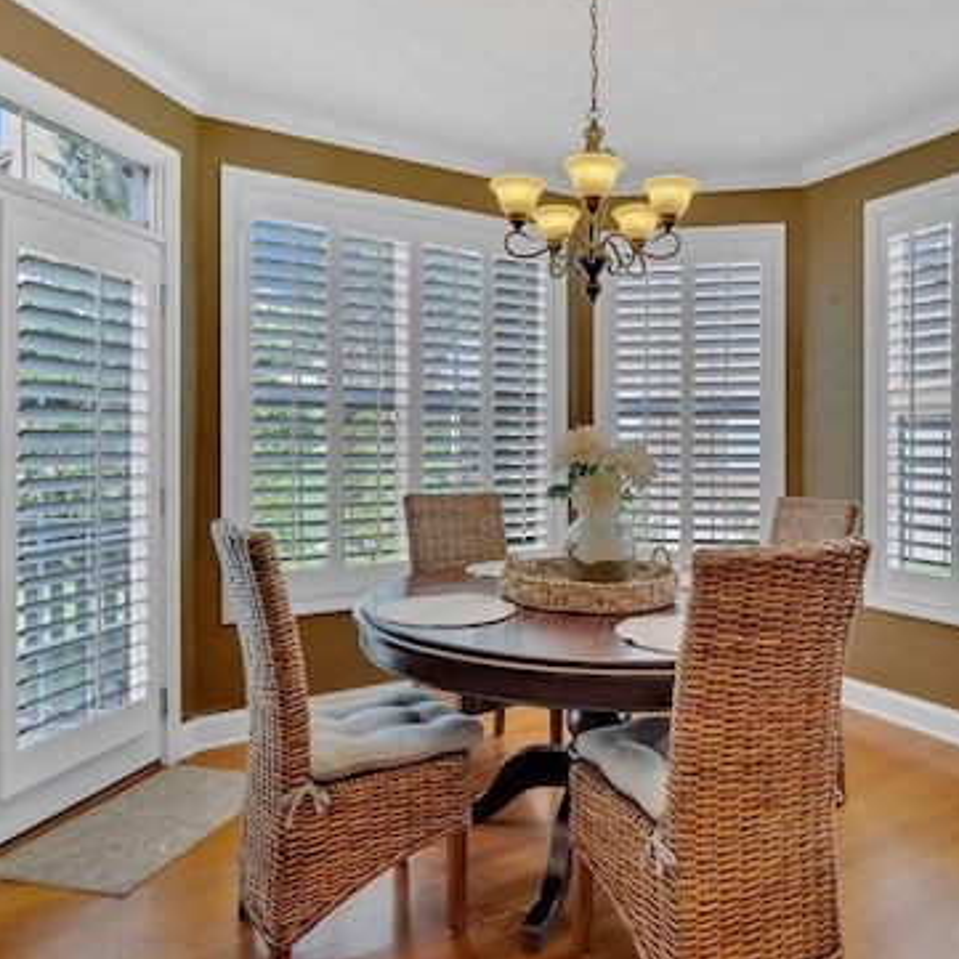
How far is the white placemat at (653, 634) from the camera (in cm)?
205.7
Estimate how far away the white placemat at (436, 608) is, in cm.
226.8
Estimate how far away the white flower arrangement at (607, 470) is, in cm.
241.0
